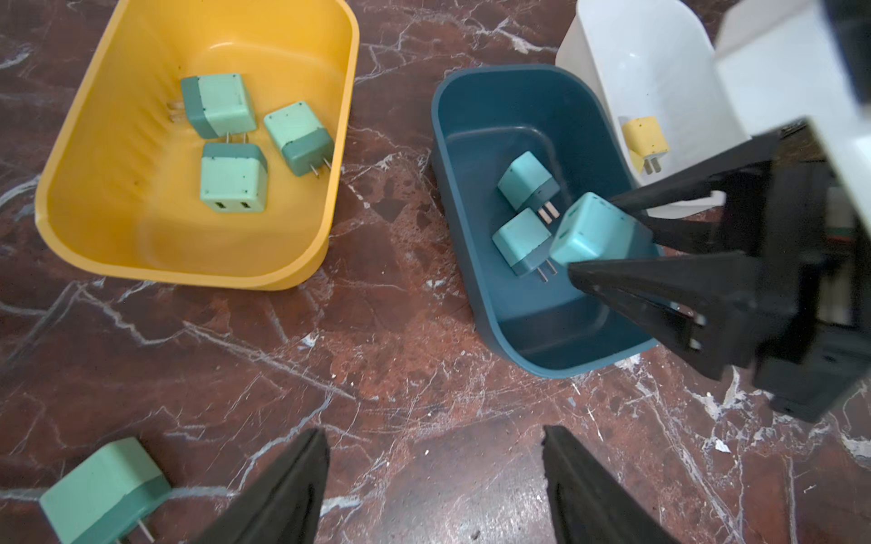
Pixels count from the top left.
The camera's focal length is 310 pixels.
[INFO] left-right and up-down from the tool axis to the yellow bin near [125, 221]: left 23 centimetres and up 2 centimetres
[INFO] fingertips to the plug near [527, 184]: 23 centimetres
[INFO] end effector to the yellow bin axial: 15 centimetres
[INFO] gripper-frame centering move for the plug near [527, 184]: right 8 centimetres and up 3 centimetres
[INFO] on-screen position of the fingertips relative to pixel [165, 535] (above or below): above
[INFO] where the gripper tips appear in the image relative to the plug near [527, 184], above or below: below
